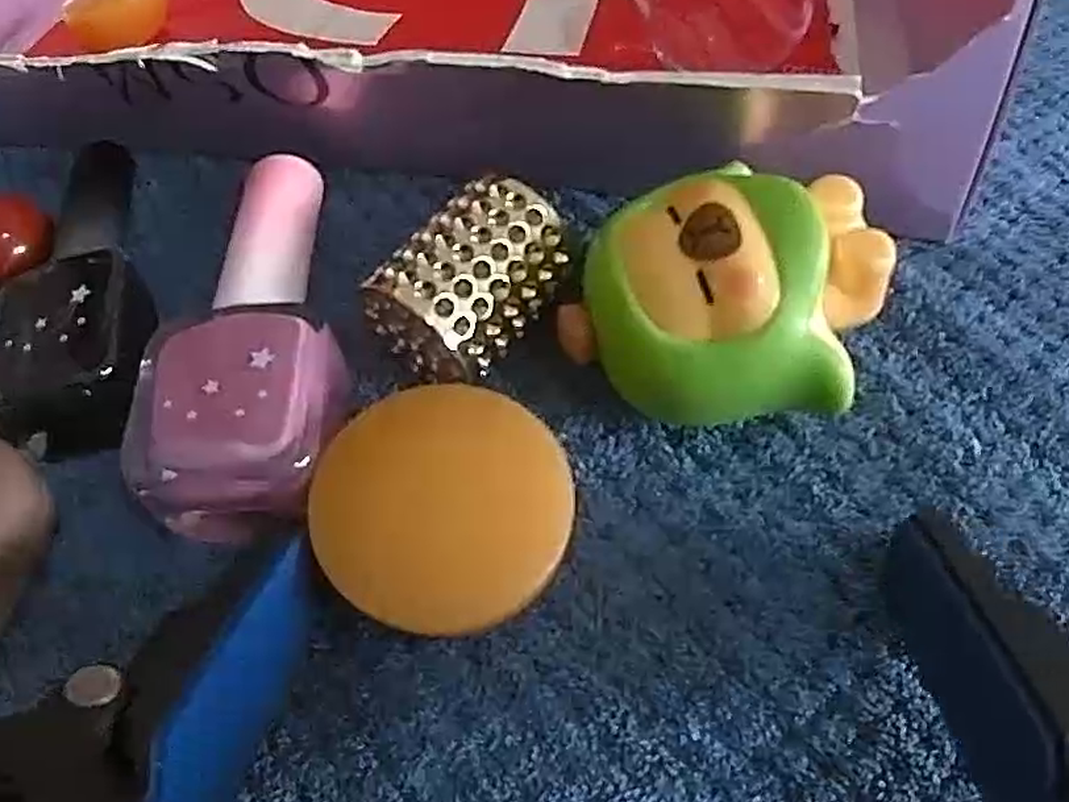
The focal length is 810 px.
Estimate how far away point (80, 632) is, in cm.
10.6
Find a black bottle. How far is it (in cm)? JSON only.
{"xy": [65, 324], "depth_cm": 12.4}
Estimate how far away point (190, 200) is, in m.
0.168
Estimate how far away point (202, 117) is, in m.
0.159
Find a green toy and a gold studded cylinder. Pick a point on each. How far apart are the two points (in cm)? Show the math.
Green toy: pixel (710, 291), depth ≈ 11.3 cm
Gold studded cylinder: pixel (469, 271), depth ≈ 12.6 cm
Offset in the image plane ≈ 3.6 cm
Depth offset = 12.6 - 11.3 = 1.3 cm
Distance = sqrt(offset in the image plane^2 + depth offset^2) = sqrt(3.6^2 + 1.3^2) = 3.8 cm
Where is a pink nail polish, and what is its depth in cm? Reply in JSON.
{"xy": [242, 373], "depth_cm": 11.8}
